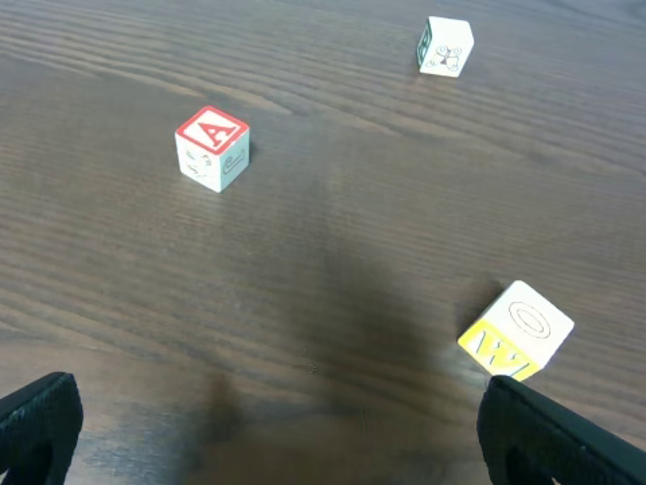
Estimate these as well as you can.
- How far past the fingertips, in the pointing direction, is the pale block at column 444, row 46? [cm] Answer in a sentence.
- The along-axis distance from the fingertips to the pale block at column 444, row 46 works out to 27.0 cm.
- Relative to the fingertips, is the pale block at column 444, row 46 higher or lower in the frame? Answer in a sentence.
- The pale block at column 444, row 46 is higher in the frame.
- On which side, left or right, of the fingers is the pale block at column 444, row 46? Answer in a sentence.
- Compared with the jaws, the pale block at column 444, row 46 is off to the right.
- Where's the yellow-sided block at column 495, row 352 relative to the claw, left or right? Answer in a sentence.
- With the gripper as reference, the yellow-sided block at column 495, row 352 sits to the right.
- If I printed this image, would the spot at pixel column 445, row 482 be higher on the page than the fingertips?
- No.
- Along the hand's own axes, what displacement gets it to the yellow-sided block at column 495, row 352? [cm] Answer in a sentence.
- The hand-frame displacement from the fingertips to the yellow-sided block at column 495, row 352 is 9.7 cm to the right, 5.5 cm down and 8.1 cm forward.
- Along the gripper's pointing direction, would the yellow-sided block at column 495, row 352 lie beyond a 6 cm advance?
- Yes.
